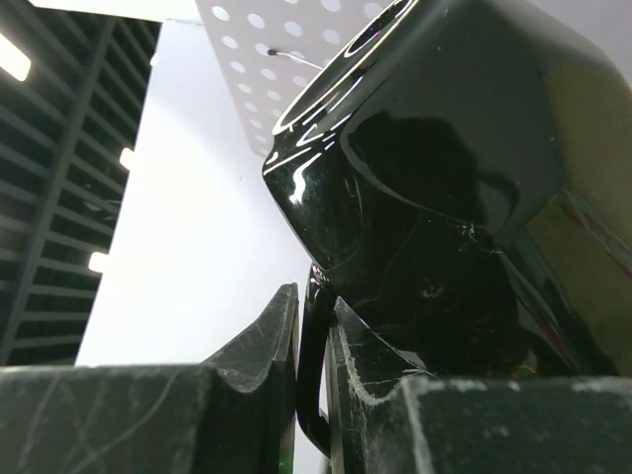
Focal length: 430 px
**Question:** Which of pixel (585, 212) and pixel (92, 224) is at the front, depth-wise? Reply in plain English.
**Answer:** Should be pixel (585, 212).

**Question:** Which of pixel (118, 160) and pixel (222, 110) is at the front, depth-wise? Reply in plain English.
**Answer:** Should be pixel (222, 110).

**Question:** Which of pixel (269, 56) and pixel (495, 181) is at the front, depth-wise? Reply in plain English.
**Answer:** Should be pixel (495, 181).

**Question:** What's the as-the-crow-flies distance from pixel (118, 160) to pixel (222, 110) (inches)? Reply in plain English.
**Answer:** They're about 83 in apart.

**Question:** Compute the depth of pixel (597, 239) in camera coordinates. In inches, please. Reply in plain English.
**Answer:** Pixel (597, 239) sits about 4 in away.

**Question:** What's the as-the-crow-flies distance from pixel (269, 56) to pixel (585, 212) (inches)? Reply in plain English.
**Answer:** The distance is about 19 in.

